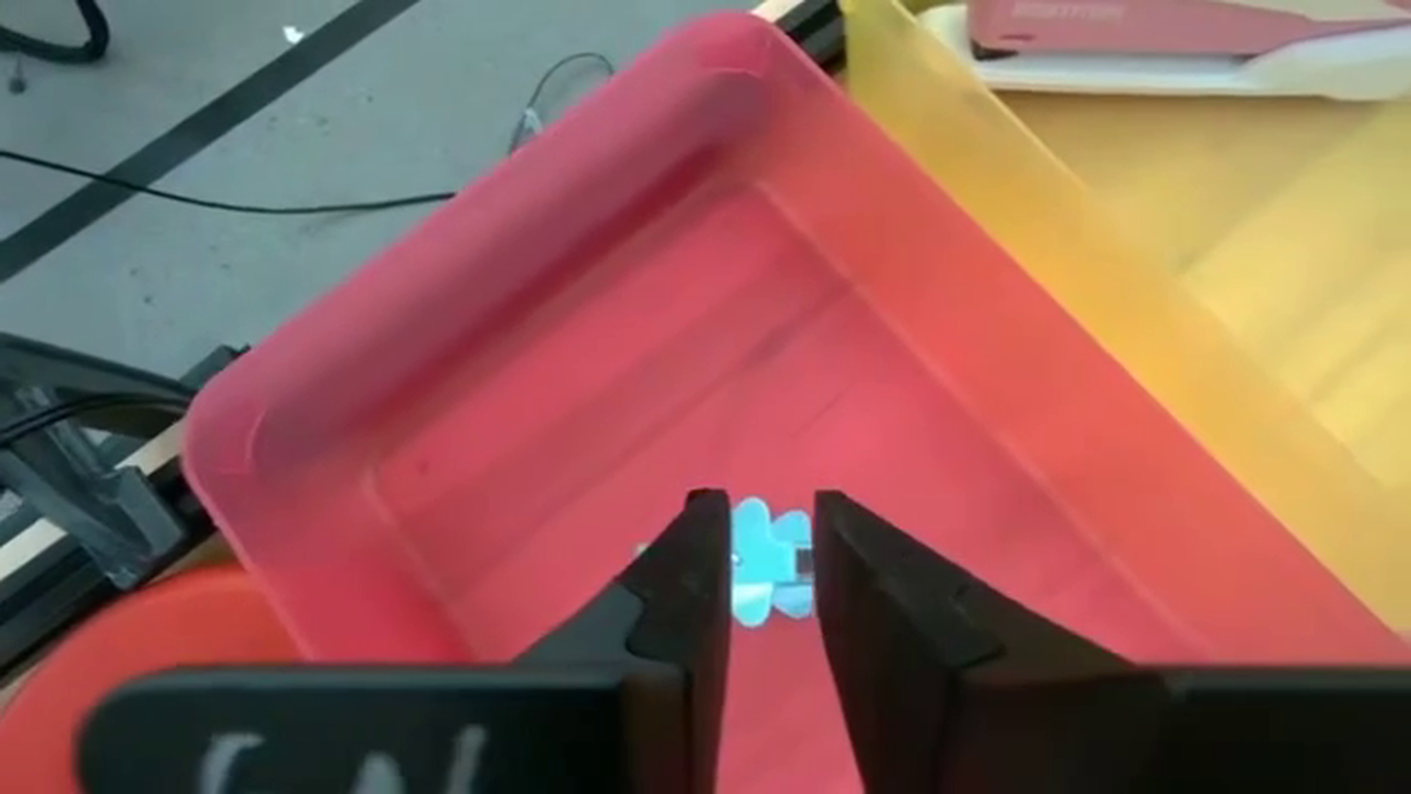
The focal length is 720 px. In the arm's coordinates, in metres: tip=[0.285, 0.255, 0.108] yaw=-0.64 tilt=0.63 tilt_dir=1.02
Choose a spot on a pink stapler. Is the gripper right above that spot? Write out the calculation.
Pink stapler: at (1207, 47)
Going straight down, the gripper lands at: (771, 568)
Error right in the image ≈ 0.143 m
Error up in the image ≈ 0.159 m
Image right, in the arm's axes = (cos(yaw), sin(yaw)) = (cos(-0.64), sin(-0.64)) = (0.802, -0.597)
Image up, in the arm's axes = (-sin(yaw), cos(yaw)) = (0.597, 0.802)
Move = error right * image right + error up * image up = 0.143 * (0.802, -0.597) + 0.159 * (0.597, 0.802) = (0.210, 0.042) m
Goal = tip + move = (0.285, 0.255) + (0.210, 0.042) = (0.495, 0.297) m
Length of the move = sqrt(0.210^2 + 0.042^2) = 0.214 m
Lined up (within 0.02 m)? 0.214 >= 0.02, so no
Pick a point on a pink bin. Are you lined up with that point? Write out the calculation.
Pink bin: at (702, 305)
Going straight down, the gripper lands at: (771, 568)
Error right in the image ≈ -0.020 m
Error up in the image ≈ 0.086 m
Image right, in the arm's axes = (cos(yaw), sin(yaw)) = (cos(-0.64), sin(-0.64)) = (0.802, -0.597)
Image up, in the arm's axes = (-sin(yaw), cos(yaw)) = (0.597, 0.802)
Move = error right * image right + error up * image up = -0.020 * (0.802, -0.597) + 0.086 * (0.597, 0.802) = (0.035, 0.081) m
Goal = tip + move = (0.285, 0.255) + (0.035, 0.081) = (0.320, 0.336) m
Length of the move = sqrt(0.035^2 + 0.081^2) = 0.088 m
Lined up (within 0.02 m)? 0.088 >= 0.02, so no
